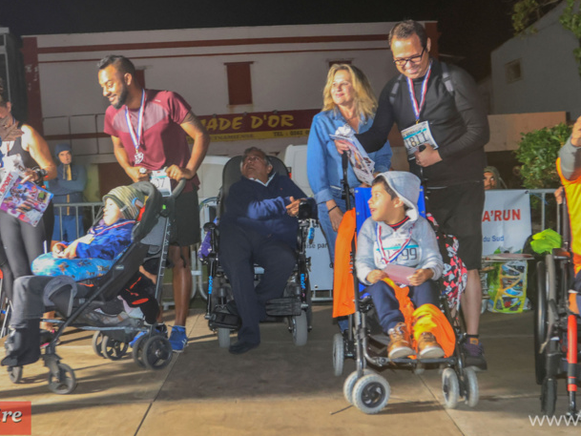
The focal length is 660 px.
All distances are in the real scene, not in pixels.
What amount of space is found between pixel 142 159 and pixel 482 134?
2.42 meters

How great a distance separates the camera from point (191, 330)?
18.4 ft

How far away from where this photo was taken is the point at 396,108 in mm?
4273

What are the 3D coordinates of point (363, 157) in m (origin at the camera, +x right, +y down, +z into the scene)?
(0.44, -0.36, 3.95)

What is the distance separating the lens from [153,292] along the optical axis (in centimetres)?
454

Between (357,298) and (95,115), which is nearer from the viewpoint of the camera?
(357,298)

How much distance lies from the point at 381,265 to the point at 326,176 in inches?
42.7

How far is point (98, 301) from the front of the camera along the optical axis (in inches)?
162

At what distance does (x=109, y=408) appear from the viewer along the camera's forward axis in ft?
11.5

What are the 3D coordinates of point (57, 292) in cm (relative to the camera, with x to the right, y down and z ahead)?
(-138, 44, 390)

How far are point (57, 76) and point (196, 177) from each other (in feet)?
54.7

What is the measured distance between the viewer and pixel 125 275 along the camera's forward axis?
4.18m

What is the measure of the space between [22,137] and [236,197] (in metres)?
1.61

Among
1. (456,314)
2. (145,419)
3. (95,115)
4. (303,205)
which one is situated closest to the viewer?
(145,419)

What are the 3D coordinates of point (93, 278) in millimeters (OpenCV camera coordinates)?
(-1221, 373, 4094)

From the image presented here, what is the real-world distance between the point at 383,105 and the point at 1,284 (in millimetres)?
3189

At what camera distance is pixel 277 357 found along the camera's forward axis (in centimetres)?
456

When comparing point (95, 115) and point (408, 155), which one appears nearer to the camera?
point (408, 155)

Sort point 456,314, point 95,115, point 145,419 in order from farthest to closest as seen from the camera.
point 95,115, point 456,314, point 145,419

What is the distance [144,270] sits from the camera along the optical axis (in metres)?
4.63

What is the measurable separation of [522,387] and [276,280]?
6.17 feet

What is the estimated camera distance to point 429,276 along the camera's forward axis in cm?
349
